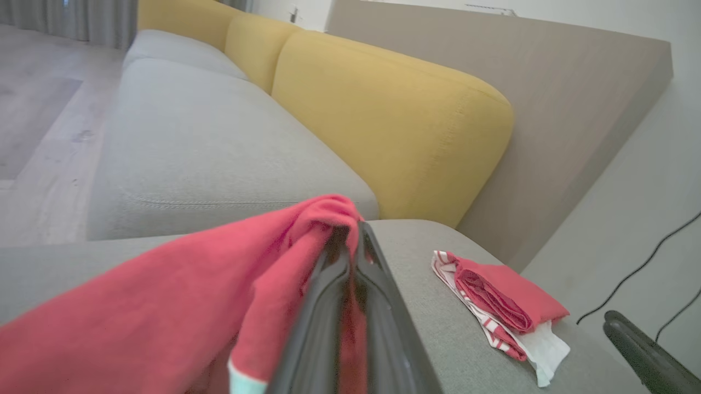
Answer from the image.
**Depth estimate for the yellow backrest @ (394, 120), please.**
72 centimetres

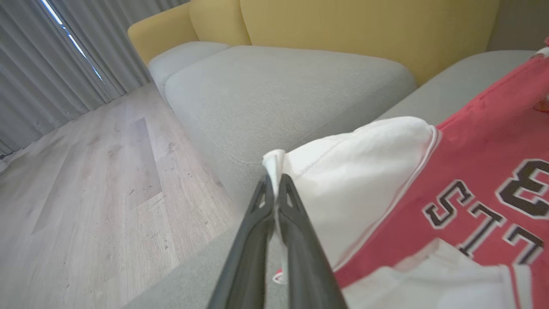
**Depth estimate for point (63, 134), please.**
222 centimetres

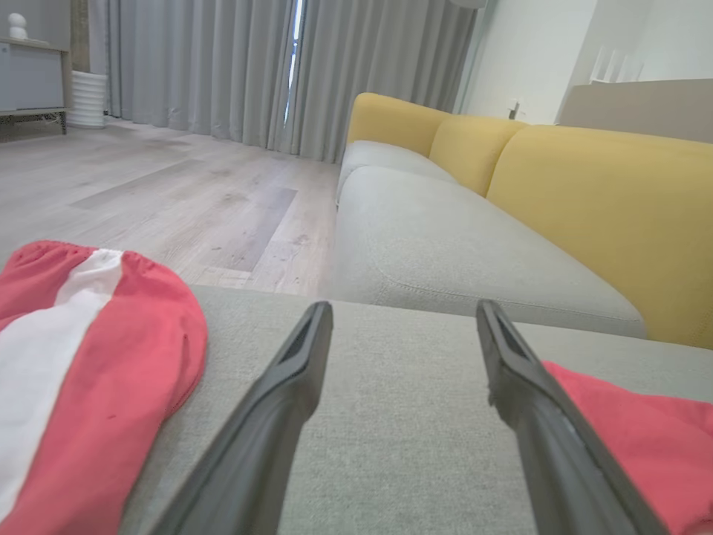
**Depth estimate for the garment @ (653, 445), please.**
19 centimetres

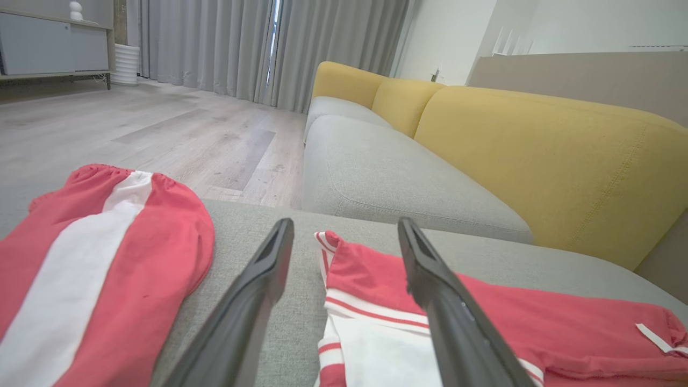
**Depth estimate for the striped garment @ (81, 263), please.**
16 centimetres

